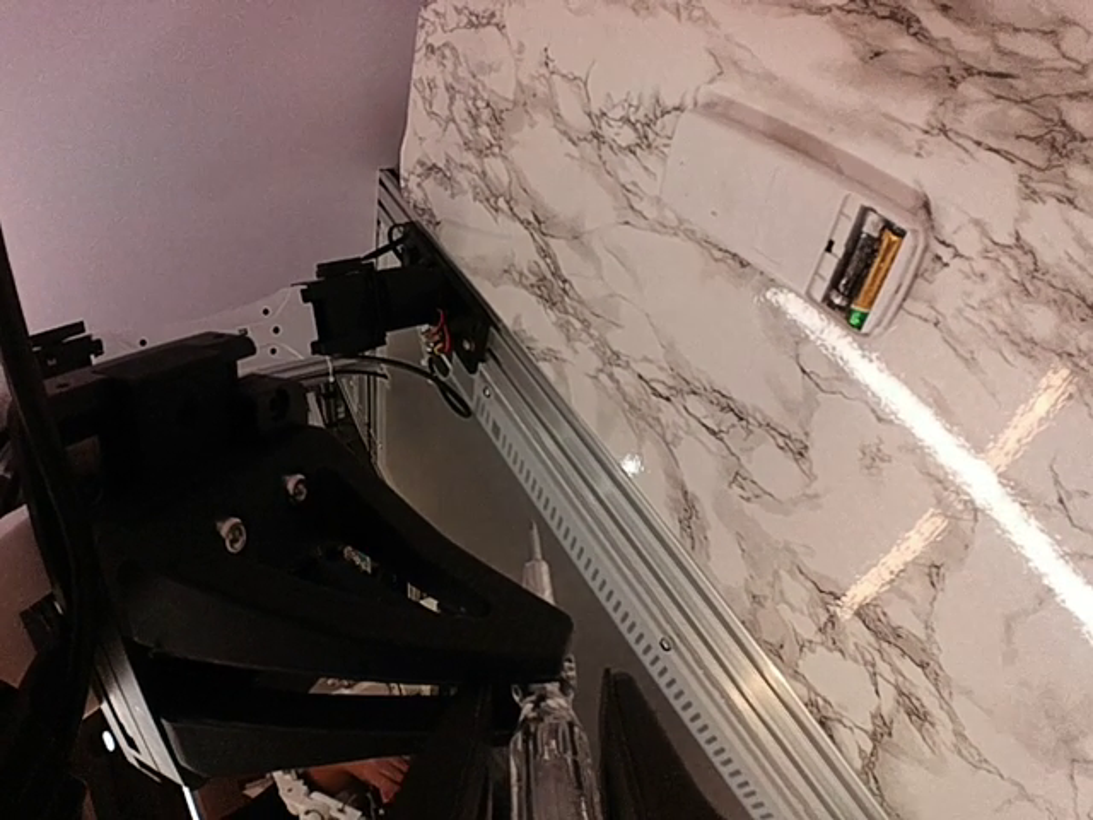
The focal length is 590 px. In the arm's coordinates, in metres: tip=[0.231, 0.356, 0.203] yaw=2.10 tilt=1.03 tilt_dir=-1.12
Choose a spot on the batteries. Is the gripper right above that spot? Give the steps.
Batteries: at (863, 263)
Where the gripper would land: (546, 700)
Gap right in the picture: about -0.053 m, ignoring height (the point only appears right of the landing spot because of the viewpoint)
Gap up in the picture: about 0.056 m
Picture right, in the arm's axes = (cos(yaw), sin(yaw)) = (cos(2.10), sin(2.10)) = (-0.505, 0.863)
Picture up, in the arm's axes = (-sin(yaw), cos(yaw)) = (-0.863, -0.505)
Move = gap right * picture right + gap up * picture up = -0.053 * (-0.505, 0.863) + 0.056 * (-0.863, -0.505) = (-0.022, -0.074) m
Target = tip + move = (0.231, 0.356) + (-0.022, -0.074) = (0.209, 0.282) m
Distance to move = sqrt((-0.022)^2 + (-0.074)^2) = 0.077 m
Lined up (within 0.02 m)? 0.077 >= 0.02, so no
